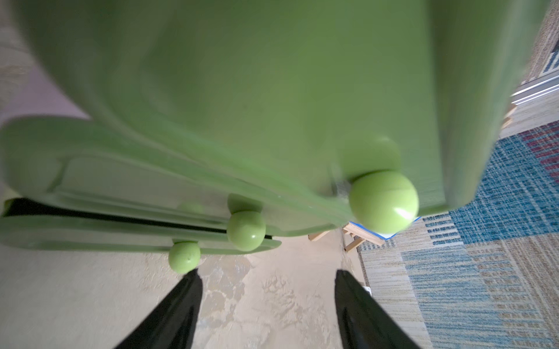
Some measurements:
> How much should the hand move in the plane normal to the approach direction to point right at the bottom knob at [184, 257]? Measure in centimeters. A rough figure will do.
left 6, down 3
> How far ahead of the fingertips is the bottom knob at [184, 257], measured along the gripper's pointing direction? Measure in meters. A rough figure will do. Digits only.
0.04
